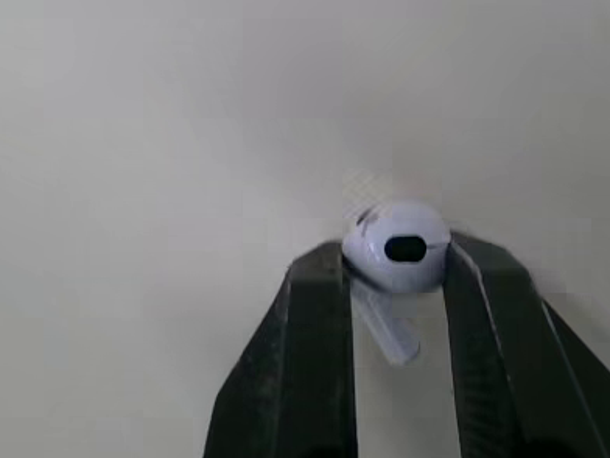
Q: The earbud at <394, 242> is how far from the camera (centimetres)?
A: 9.4 centimetres
Q: I'd like the distance from the camera to pixel <476, 310>. In centimetres, please.
A: 7.7 centimetres
Q: Are the camera and pixel <294, 352> separated by more than 4.3 centimetres? (Y/N)
A: Y
Q: Please report the distance between the lens and pixel <290, 281>. In centimetres, please.
A: 8.0 centimetres
Q: Is pixel <531, 326> at less than 10 centimetres from the camera? (Y/N)
A: Y
Q: How much more depth does pixel <424, 183> have than pixel <467, 447> (centimetres)?
A: 3.8 centimetres
Q: Estimate how far from the lens pixel <419, 167> is. In centimetres, please.
A: 11.4 centimetres
Q: From the earbud at <394, 242>, how far is pixel <419, 167> (centimetres)?
A: 2.6 centimetres
